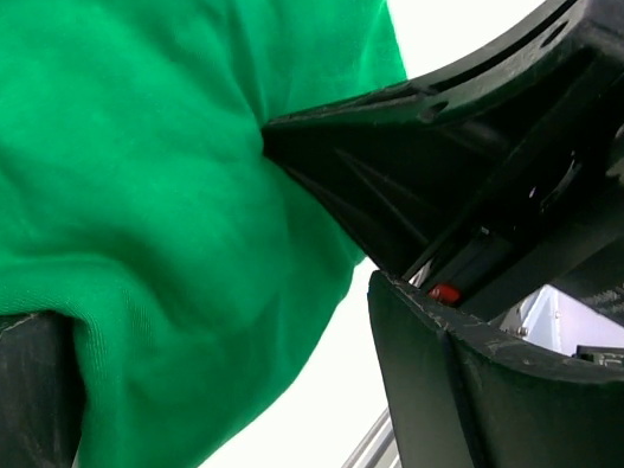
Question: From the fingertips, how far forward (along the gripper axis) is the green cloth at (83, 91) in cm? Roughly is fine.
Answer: About 2 centimeters.

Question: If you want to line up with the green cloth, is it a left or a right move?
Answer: Left.

